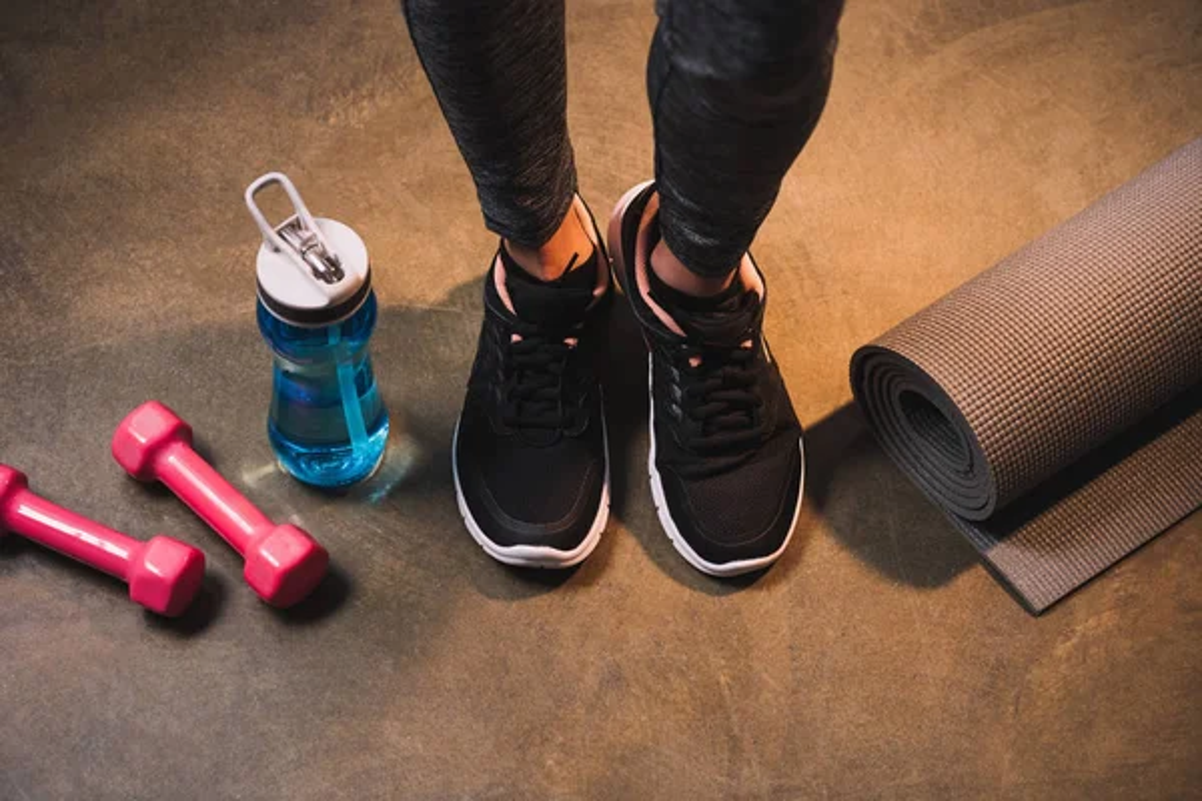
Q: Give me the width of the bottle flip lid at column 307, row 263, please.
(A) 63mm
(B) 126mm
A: (A)
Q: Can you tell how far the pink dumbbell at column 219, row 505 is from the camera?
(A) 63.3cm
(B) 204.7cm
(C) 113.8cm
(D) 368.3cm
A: (C)
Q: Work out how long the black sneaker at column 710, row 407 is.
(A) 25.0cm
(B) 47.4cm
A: (A)
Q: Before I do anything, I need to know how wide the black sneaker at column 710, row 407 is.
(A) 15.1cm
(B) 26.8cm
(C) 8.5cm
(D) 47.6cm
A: (C)
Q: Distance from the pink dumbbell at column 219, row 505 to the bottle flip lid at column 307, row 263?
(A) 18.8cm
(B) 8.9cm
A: (A)
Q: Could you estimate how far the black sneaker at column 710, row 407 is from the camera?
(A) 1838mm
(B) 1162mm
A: (B)
